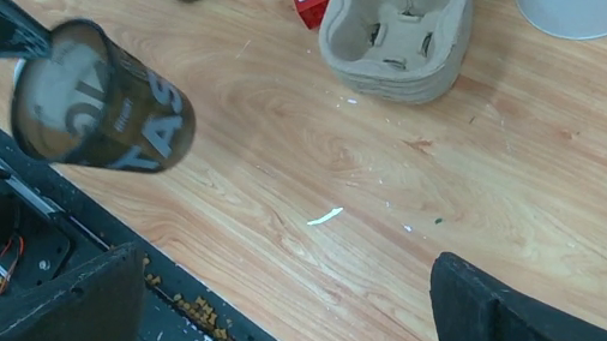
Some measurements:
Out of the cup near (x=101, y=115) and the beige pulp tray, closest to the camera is the cup.
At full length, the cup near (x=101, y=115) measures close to one hundred two millimetres.
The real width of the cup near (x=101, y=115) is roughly seventy-three millimetres.
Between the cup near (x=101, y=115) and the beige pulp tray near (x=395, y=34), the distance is two hundred forty-eight millimetres.
